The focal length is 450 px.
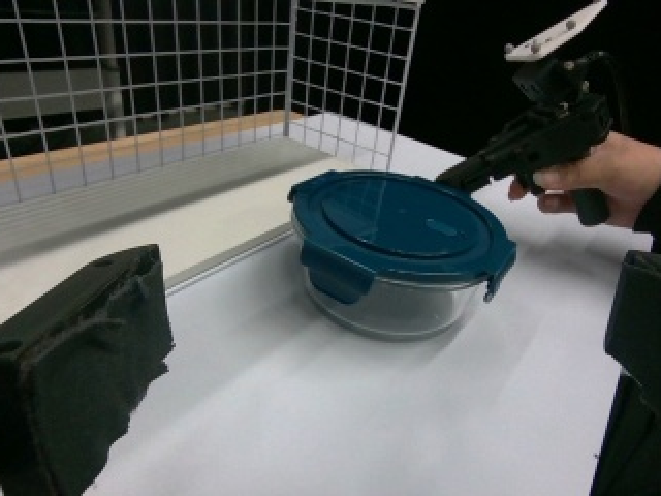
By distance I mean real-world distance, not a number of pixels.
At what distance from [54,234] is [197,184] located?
13.2 cm

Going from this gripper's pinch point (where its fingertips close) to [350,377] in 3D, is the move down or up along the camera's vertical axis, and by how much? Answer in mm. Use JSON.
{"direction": "down", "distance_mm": 70}

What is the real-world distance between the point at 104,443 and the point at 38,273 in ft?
0.879

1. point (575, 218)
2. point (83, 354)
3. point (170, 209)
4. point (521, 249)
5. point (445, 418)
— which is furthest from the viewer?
point (575, 218)

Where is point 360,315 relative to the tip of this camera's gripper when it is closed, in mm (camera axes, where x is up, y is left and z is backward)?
(-39, -7, -197)

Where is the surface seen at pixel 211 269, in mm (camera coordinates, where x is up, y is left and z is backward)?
(-16, 88, -335)

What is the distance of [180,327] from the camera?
0.935 feet

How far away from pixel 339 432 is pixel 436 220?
0.531 ft

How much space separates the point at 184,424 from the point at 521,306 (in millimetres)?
259

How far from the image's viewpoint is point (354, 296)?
0.270 metres

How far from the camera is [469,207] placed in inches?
13.42

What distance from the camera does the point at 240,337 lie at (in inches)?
11.20

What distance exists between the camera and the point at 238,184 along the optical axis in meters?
0.438

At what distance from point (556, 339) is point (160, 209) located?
12.88 inches

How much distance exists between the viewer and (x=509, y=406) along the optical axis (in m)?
0.262

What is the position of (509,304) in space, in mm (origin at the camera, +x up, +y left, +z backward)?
(-45, -142, -351)

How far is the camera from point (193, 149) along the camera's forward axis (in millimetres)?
512

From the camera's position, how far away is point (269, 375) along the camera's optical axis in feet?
0.857

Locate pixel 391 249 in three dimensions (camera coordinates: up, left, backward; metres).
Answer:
(-0.001, -0.037, -0.275)

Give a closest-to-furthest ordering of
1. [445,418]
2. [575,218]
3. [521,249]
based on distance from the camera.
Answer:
[445,418] → [521,249] → [575,218]

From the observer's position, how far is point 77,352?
0.207 ft

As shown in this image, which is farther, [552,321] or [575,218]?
[575,218]

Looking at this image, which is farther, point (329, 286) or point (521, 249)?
point (521, 249)

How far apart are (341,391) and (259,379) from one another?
4.8cm

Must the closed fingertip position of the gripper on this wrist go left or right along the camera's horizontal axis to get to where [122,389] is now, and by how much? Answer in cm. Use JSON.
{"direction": "left", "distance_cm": 4.7}

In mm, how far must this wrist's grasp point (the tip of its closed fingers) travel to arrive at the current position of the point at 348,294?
161

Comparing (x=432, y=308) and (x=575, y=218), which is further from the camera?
(x=575, y=218)
